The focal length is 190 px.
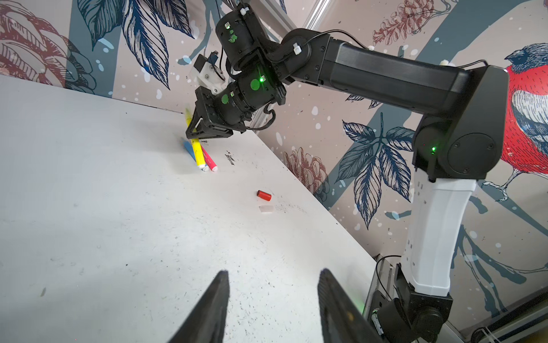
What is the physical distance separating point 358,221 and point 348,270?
9.94 inches

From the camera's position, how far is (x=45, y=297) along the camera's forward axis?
18.6 centimetres

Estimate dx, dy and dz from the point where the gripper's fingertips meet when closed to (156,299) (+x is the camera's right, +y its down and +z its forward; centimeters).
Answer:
(-14.0, 9.9, 13.9)

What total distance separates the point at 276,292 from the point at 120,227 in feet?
0.850

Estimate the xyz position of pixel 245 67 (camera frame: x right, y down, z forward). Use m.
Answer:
(-0.044, -0.148, 0.307)

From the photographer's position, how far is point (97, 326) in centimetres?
19.1

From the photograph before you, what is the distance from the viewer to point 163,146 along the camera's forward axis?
1.492 ft

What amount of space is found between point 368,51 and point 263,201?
1.249 feet

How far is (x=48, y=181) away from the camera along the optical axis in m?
0.263

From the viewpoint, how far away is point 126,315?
20.7 cm

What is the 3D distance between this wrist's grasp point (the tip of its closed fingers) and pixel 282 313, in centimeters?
27.4

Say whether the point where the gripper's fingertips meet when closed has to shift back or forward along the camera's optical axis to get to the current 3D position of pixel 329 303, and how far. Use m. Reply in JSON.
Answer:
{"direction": "back", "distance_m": 0.018}

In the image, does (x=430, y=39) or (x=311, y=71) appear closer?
(x=311, y=71)

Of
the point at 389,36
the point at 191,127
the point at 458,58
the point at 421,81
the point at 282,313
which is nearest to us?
the point at 421,81

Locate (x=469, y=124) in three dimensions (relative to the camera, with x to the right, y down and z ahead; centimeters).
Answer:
(23.3, -4.7, 22.8)

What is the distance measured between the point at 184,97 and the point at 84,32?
26.7cm

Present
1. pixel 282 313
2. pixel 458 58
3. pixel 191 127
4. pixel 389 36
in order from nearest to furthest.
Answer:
pixel 282 313, pixel 191 127, pixel 458 58, pixel 389 36

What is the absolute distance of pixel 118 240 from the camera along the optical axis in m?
0.257

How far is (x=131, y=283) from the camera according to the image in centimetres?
23.1

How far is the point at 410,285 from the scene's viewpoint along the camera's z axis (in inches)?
13.05

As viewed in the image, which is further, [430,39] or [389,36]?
[389,36]

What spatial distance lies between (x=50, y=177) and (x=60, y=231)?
90 millimetres

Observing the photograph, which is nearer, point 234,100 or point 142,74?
point 234,100

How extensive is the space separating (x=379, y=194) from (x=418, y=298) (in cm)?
38.4

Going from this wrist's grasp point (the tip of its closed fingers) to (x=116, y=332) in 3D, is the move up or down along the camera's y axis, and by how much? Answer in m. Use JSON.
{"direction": "down", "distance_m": 0.105}

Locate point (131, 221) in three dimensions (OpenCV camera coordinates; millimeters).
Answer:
(-208, 75, 284)

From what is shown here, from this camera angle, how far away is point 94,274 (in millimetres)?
218
